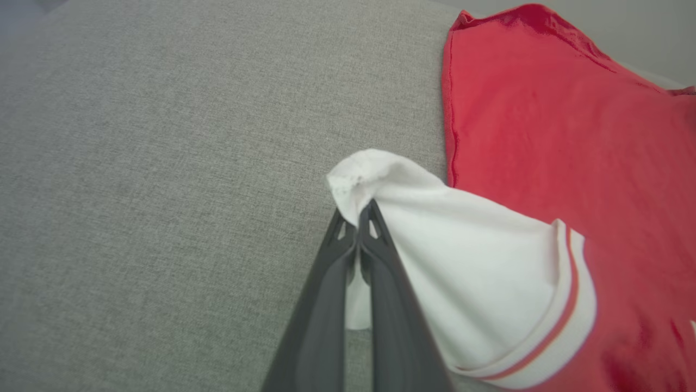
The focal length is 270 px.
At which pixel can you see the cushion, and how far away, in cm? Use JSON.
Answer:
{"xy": [162, 163], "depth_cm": 15.7}

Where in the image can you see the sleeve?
[463,262]

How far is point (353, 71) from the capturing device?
8.42 inches

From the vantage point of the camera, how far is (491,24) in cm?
26.6

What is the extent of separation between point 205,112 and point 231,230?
0.286ft

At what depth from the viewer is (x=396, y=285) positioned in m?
0.068

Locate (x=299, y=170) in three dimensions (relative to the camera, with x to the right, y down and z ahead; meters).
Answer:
(-0.030, -0.010, 0.164)

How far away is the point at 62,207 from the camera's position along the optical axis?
0.138 m

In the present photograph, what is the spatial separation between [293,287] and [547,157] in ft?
0.657

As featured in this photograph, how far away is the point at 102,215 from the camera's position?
0.139 metres

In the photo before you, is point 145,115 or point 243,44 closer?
point 145,115

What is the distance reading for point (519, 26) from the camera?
0.891ft

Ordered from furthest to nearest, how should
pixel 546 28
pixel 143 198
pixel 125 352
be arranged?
pixel 546 28 → pixel 143 198 → pixel 125 352

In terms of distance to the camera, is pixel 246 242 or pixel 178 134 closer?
pixel 246 242

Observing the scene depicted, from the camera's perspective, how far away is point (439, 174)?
17.4 cm

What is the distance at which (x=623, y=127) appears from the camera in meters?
0.223

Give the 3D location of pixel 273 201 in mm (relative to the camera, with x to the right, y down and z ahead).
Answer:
(-43, 9, 154)

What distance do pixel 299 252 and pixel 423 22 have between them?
0.264 meters

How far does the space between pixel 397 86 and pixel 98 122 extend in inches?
8.29
